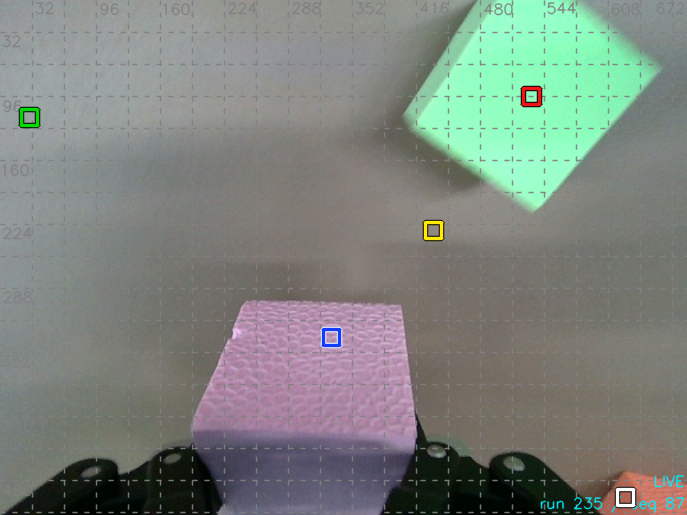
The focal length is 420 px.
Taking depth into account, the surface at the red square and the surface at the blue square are 111 mm apart.
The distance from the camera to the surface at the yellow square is 231 mm.
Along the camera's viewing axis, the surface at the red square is 146 mm out.
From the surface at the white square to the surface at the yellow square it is 248 mm.
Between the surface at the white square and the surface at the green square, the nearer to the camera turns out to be the surface at the green square.
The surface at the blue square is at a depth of 144 mm.
